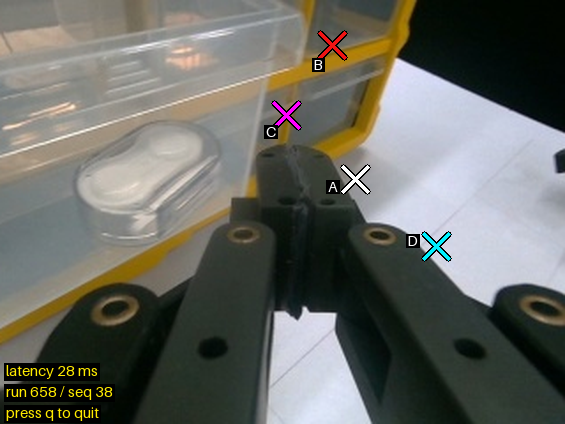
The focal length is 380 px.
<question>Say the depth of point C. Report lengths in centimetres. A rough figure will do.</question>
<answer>The camera is 31 centimeters from point C.</answer>
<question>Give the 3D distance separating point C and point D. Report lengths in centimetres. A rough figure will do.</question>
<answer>Around 17 centimeters, point to point.</answer>
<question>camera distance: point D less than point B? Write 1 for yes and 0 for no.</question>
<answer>0</answer>
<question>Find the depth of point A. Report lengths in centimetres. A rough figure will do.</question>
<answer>Point A sits about 39 centimeters away.</answer>
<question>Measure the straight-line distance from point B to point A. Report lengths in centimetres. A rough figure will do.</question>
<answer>I'd say 14 centimeters.</answer>
